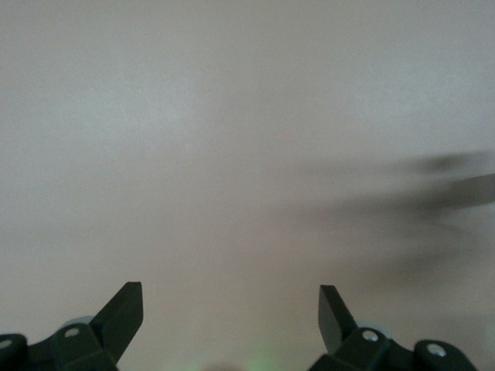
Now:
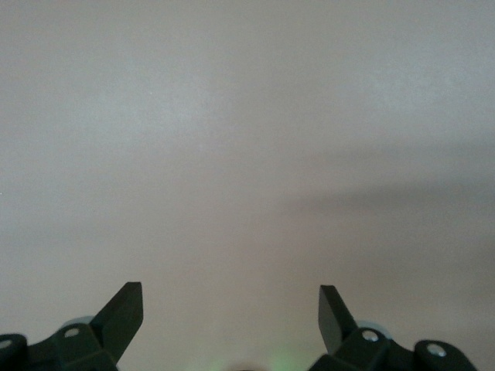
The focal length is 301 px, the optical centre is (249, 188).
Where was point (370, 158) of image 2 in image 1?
[351, 164]
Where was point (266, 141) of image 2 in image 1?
[252, 144]
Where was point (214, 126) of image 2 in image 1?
[201, 127]
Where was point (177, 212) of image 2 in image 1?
[161, 210]
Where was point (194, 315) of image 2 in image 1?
[174, 316]
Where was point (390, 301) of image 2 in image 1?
[367, 304]
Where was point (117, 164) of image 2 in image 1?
[101, 160]
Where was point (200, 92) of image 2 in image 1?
[189, 93]
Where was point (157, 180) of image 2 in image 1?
[142, 178]
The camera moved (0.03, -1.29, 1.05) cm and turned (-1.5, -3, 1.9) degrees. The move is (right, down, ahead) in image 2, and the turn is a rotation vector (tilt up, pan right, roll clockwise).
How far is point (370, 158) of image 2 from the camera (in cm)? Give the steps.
Same point in image 1: (351, 164)
Lens distortion: small
With the camera's turn undone = (351, 164) rotated by (1.5, 3, -1.9) degrees = (368, 152)
Parallax in y = 152 − 158 = -6 px, too small to triangulate
Depth by eye ≈ 58.6 cm
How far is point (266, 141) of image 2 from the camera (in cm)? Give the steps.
Same point in image 1: (252, 144)
Lens distortion: small
With the camera's turn undone = (252, 144) rotated by (1.5, 3, -1.9) degrees = (266, 135)
Parallax in y = 135 − 141 = -6 px, too small to triangulate
Depth by eye ≈ 58.6 cm
